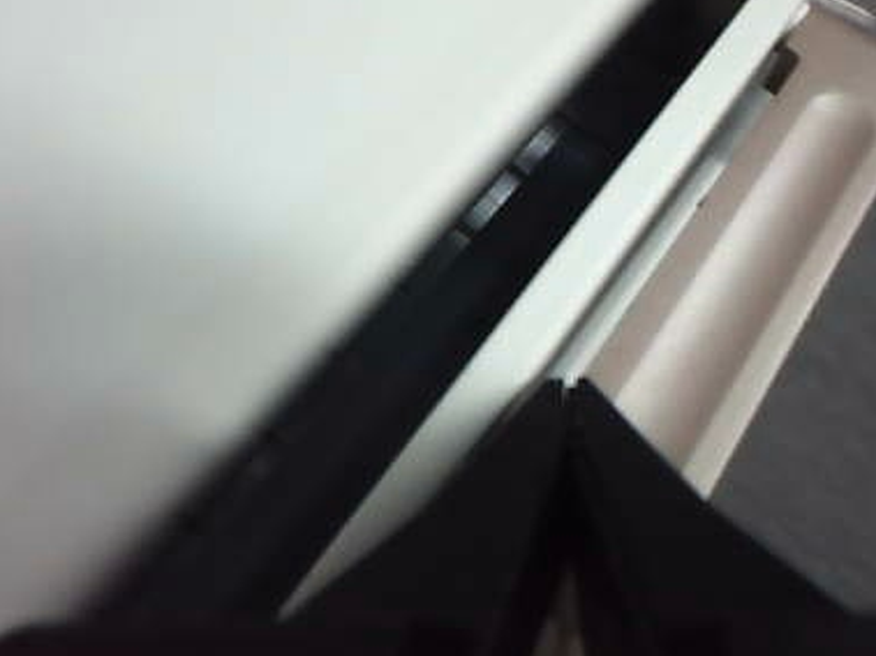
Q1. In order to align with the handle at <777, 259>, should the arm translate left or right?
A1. right

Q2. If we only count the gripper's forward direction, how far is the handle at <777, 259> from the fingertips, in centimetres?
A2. 3.8 cm

